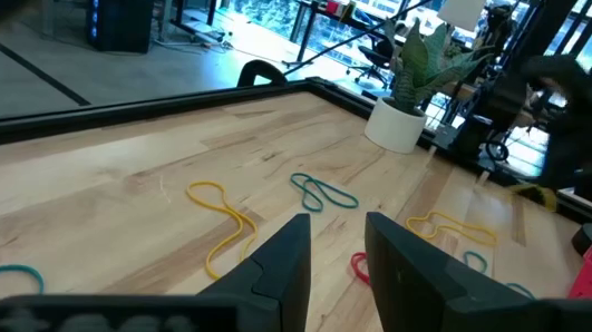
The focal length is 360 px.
how far is point [149, 128] from point [554, 21] in real life
1) 0.64 metres
2) 0.34 metres
=> 1
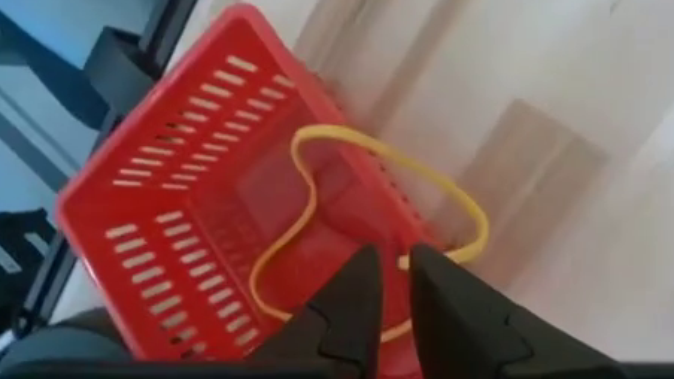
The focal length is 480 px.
how far is point [489, 375] from point [219, 103] in real life
1) 0.46 metres
2) 0.08 metres
3) 0.25 metres
4) 0.14 metres
=> 4
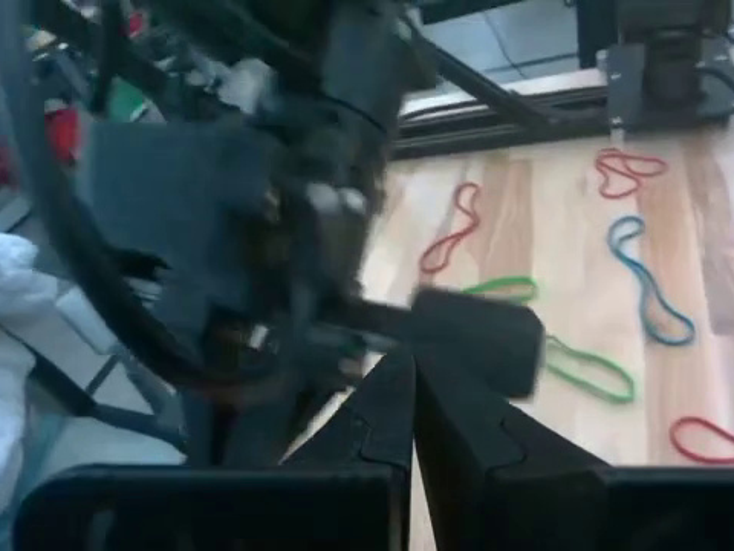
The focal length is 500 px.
how far is point [708, 222] from point [335, 32] in real life
1) 0.39 metres
2) 0.66 metres
=> 1
